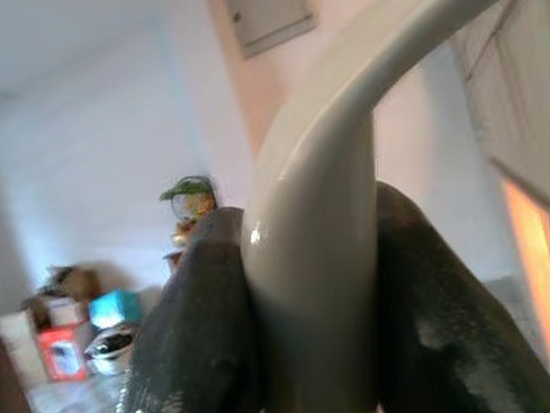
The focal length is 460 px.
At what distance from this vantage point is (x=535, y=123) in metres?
0.847

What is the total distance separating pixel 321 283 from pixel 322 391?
0.061 ft

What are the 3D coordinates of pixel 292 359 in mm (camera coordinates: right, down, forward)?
(3, 23, 69)

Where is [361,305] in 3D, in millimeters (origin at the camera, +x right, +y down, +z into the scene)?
(12, 14, 66)

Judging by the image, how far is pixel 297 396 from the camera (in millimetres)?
71

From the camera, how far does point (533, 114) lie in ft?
2.748

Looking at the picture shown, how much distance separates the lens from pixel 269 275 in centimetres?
6.5

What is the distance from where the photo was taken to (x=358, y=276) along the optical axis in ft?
0.215

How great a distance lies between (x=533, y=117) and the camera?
84.6cm

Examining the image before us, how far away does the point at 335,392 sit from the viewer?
7.0cm

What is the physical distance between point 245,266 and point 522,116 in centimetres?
99.5

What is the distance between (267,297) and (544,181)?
974 mm

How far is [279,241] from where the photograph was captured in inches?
2.49

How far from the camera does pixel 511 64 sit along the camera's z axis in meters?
0.890

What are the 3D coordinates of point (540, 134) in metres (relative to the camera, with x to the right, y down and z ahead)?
(0.469, -0.127, 0.835)
